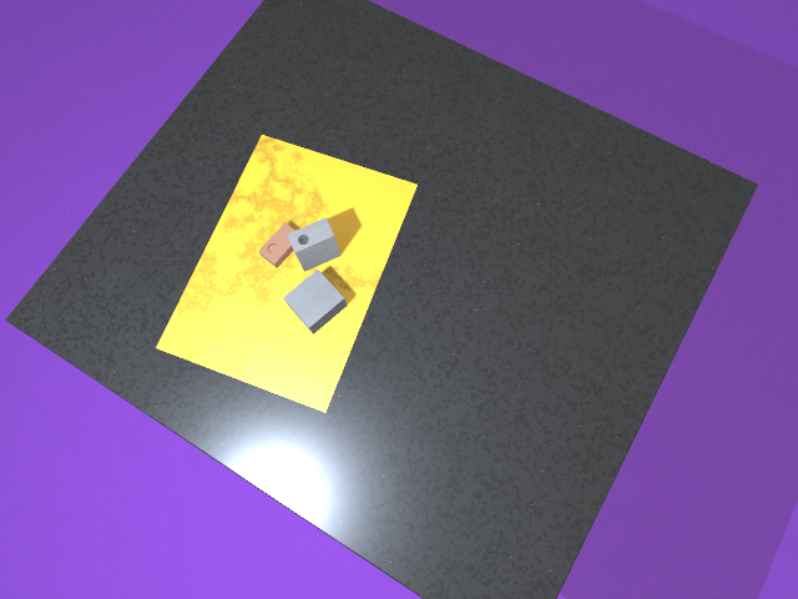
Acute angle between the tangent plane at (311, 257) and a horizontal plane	90°
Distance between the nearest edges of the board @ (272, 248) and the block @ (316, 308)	5.9 cm
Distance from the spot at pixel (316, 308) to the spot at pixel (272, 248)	13.1 cm
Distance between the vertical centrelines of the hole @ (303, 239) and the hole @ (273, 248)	6.0 cm
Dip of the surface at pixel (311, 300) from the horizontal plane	0°
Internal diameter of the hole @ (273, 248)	1.7 cm
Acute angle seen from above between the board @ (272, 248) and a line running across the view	50°
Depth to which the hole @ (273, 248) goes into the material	0.5 cm
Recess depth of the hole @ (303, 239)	2.0 cm
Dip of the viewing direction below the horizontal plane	73°
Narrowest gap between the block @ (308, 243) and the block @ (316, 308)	2.0 cm
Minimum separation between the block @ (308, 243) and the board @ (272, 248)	0.9 cm
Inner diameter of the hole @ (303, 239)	1.6 cm
